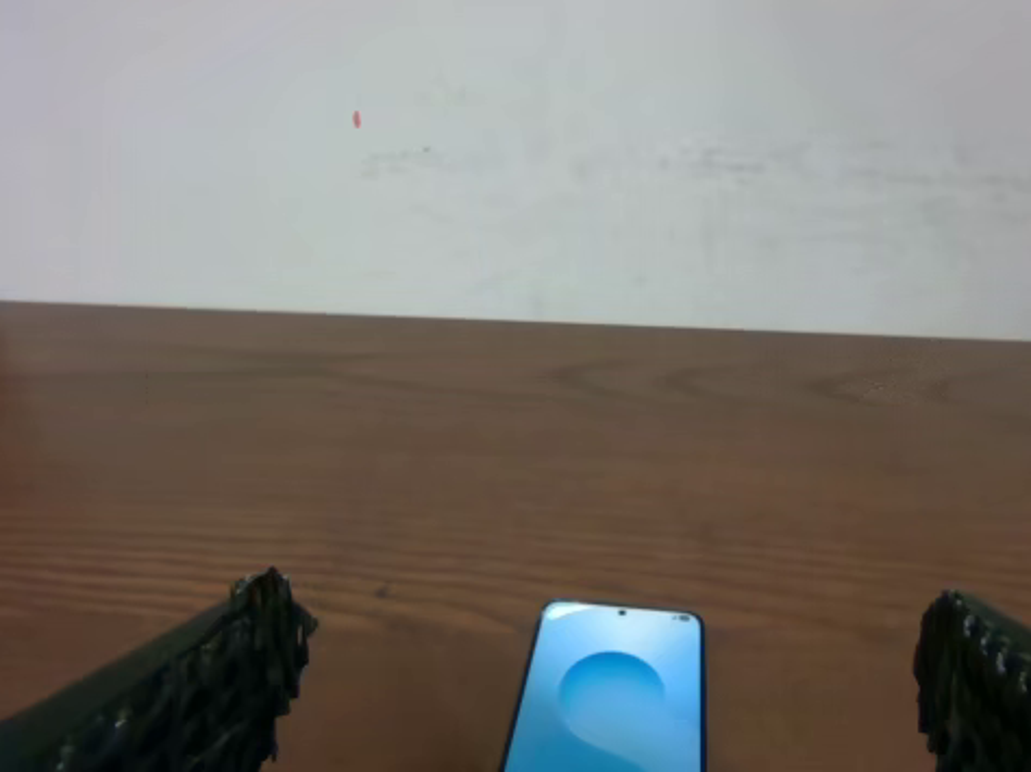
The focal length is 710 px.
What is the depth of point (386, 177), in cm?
57.0
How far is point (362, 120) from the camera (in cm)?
55.1
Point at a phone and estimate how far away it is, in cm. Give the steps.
Pixel: (612, 699)
Endpoints: (523, 686), (703, 686)
Size in the image = 703 - 523 = 180 px
Real size ≈ 7.4 cm
Depth = focal length × real size / size in the image = 710 × 7.4 / 180 = 29.2 cm
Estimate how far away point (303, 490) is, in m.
0.404
